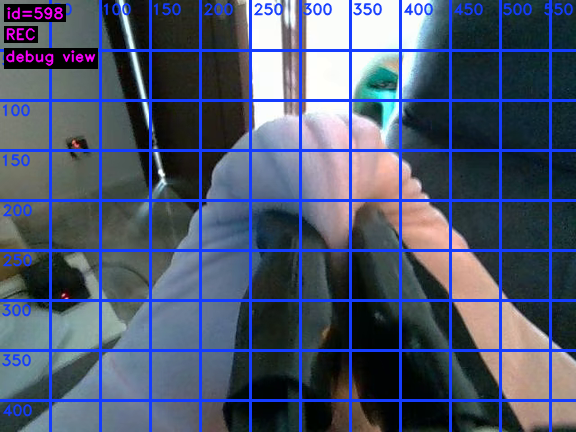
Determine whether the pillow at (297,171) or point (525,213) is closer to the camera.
the pillow at (297,171)

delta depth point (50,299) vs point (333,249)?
69.7 centimetres

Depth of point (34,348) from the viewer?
63.6 centimetres

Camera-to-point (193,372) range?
9.2 centimetres

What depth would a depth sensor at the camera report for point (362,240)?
7.3 centimetres

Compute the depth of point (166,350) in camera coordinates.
9.6 centimetres

